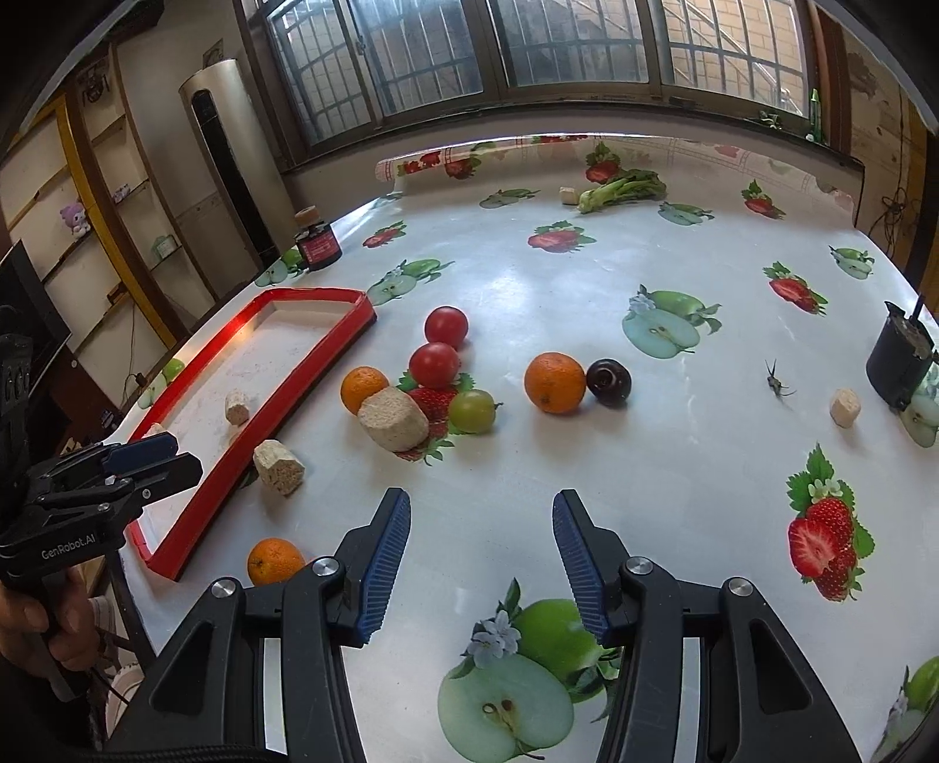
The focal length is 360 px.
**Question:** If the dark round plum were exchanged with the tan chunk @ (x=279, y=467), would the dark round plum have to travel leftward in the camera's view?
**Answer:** yes

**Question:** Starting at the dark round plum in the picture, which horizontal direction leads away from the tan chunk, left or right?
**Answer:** right

